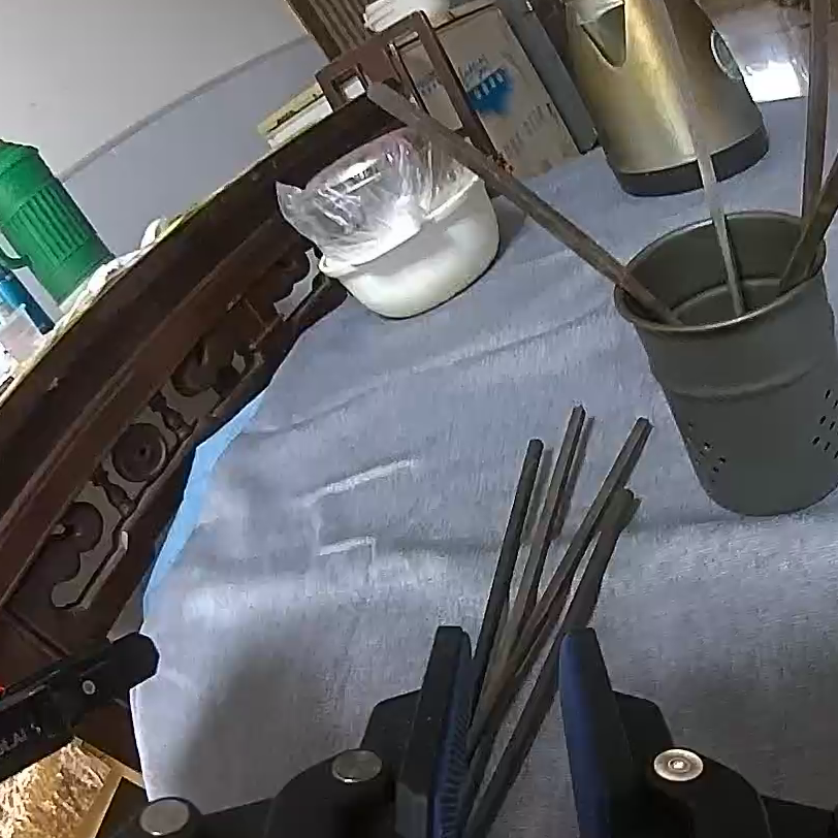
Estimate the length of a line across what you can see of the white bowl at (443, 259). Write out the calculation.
Physical size ≈ 15.0 cm
Opposite edges: (354, 295), (495, 217)
Size in pixels = √((495 - 354)² + (295 - 217)²) = 161 px
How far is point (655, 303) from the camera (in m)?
0.225
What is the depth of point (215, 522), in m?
0.487
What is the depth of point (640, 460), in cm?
30.9
